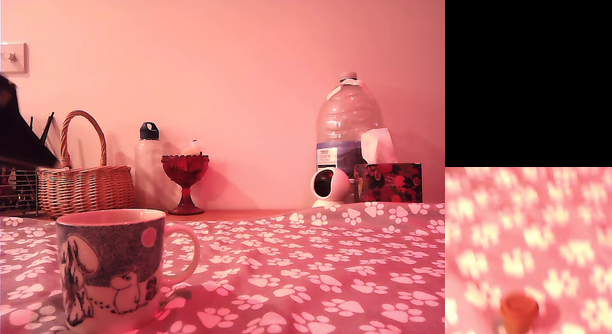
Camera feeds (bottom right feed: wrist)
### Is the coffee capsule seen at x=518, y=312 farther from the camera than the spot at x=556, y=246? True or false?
false

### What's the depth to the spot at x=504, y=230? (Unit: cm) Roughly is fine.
37 cm

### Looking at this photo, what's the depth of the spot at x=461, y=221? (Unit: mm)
384 mm

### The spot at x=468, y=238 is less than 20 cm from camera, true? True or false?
false

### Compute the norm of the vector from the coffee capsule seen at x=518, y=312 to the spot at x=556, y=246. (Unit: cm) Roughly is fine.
12 cm

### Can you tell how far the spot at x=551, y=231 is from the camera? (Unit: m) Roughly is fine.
0.37 m

